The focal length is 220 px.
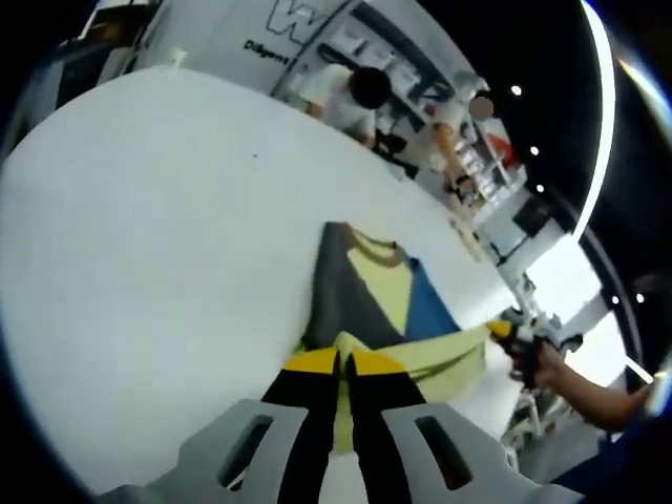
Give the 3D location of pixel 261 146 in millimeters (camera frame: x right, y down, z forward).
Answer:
(-154, -205, 381)

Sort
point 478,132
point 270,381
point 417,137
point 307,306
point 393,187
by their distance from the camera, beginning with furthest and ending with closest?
point 478,132 > point 417,137 > point 393,187 > point 307,306 > point 270,381

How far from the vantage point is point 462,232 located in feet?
3.931

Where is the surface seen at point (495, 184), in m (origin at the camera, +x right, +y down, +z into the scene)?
(2.957, -1.308, 3.415)

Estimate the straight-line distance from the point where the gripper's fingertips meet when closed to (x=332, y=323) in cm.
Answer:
7.1

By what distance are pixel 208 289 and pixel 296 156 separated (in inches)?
14.39

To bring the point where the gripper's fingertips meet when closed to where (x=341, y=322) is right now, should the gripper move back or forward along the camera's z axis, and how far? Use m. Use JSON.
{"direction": "forward", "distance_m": 0.081}

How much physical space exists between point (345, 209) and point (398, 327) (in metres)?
0.236

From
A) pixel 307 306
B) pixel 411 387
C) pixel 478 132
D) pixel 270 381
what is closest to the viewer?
pixel 411 387

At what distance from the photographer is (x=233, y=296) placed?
173mm

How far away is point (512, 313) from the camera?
0.660m

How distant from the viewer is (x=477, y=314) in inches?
20.74

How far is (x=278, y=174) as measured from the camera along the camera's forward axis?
348mm

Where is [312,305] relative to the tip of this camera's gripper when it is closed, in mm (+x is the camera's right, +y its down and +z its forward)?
(-24, -2, 77)

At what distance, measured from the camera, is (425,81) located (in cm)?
213.2

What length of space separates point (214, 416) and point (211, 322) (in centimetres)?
7.3

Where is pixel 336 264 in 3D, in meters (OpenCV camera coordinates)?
(-0.005, 0.014, 0.262)

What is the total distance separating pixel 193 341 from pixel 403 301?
0.281 metres

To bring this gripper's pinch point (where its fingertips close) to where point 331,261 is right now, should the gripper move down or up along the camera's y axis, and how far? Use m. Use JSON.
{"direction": "up", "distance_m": 0.039}

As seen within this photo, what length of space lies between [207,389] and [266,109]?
714mm

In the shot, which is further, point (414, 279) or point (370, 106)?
point (370, 106)

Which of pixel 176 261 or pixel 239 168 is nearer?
pixel 176 261

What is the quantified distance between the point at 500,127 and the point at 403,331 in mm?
4536

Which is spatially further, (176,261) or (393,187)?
(393,187)

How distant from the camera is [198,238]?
0.183m

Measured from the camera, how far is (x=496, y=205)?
158.37 inches

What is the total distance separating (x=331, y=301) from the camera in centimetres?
21.2
